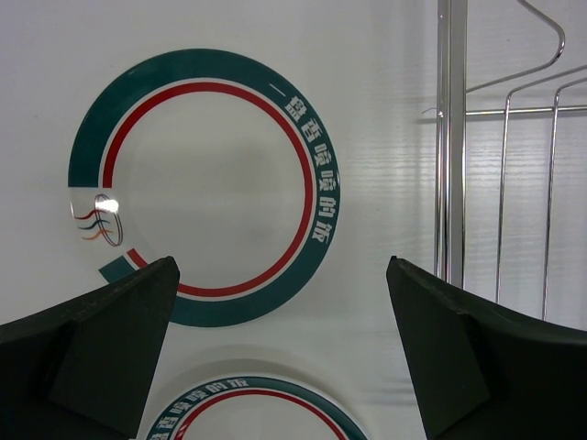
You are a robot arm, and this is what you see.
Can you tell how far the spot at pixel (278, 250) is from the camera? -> 27.1 centimetres
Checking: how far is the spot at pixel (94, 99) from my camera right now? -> 27.4 centimetres
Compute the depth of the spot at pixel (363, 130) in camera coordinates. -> 25.8 centimetres
